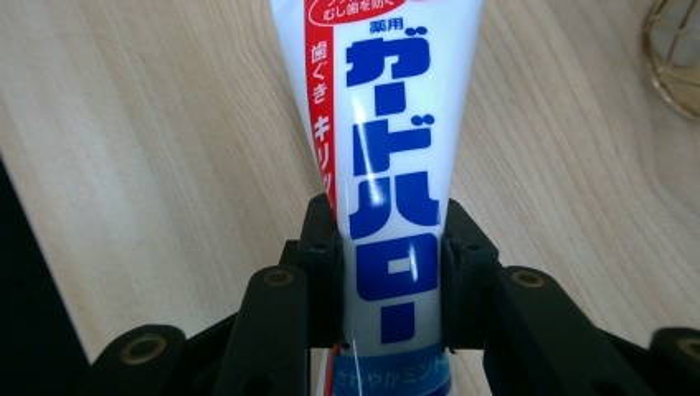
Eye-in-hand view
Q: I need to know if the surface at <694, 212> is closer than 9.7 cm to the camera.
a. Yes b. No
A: b
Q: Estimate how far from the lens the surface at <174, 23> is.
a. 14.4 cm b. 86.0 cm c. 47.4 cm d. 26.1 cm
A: a
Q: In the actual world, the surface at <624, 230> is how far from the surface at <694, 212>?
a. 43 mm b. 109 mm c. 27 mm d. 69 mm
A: c
